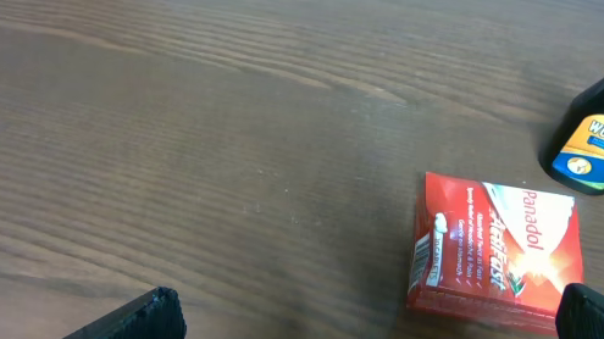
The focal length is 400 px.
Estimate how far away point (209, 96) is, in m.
0.30
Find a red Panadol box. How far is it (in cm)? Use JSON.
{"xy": [497, 257], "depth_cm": 19.5}
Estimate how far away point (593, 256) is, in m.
0.23
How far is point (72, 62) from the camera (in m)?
0.32
